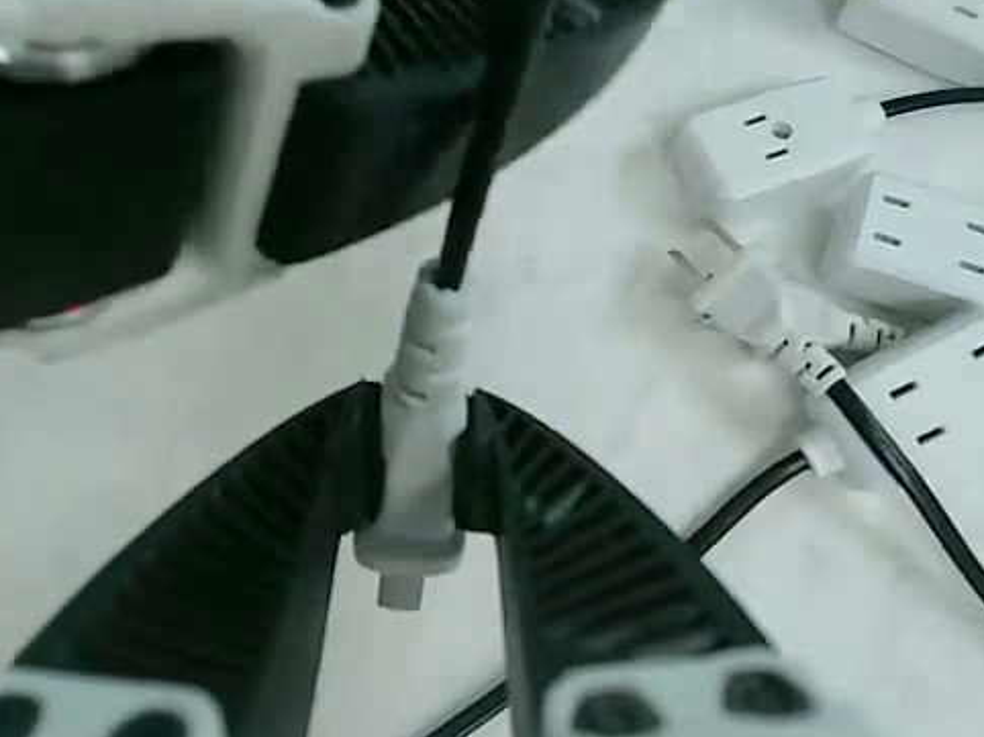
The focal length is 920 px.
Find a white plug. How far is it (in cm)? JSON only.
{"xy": [746, 299], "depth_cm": 23.5}
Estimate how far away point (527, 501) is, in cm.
10.6
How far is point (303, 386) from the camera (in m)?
0.255
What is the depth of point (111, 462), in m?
0.249
